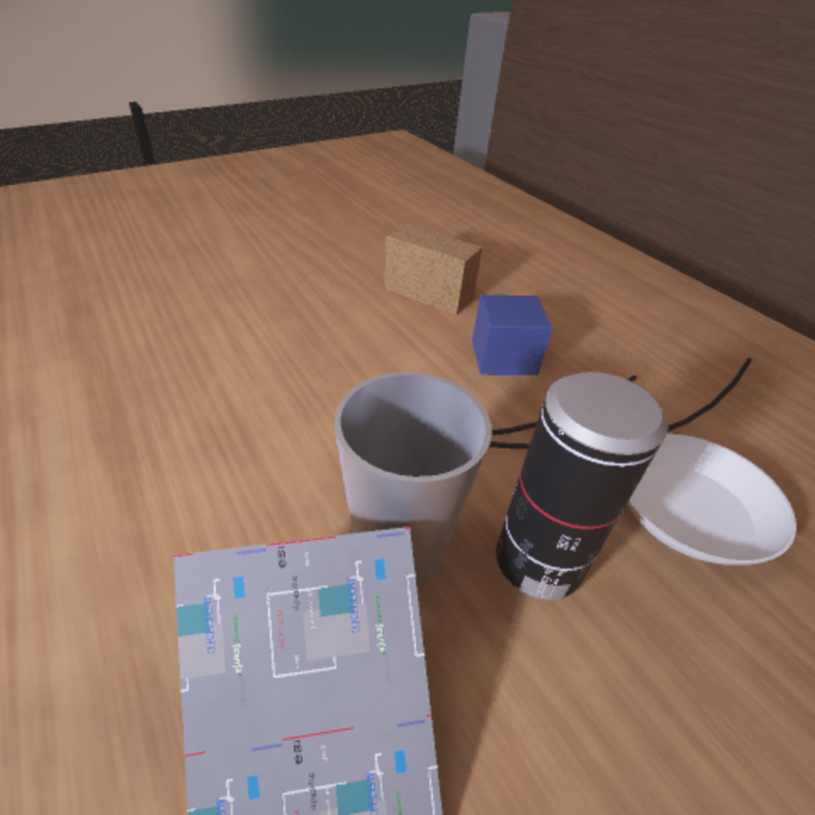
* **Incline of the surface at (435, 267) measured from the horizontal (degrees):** 90
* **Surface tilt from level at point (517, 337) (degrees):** 89
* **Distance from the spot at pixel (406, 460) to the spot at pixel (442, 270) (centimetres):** 26
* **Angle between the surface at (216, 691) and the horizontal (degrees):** 39
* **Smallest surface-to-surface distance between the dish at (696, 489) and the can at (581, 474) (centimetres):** 4
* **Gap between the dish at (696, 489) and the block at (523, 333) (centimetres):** 11
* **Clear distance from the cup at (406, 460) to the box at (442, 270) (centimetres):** 24
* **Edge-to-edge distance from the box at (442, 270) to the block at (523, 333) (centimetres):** 4
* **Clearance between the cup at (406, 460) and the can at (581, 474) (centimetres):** 2
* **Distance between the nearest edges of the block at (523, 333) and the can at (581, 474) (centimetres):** 16
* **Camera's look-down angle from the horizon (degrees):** 42
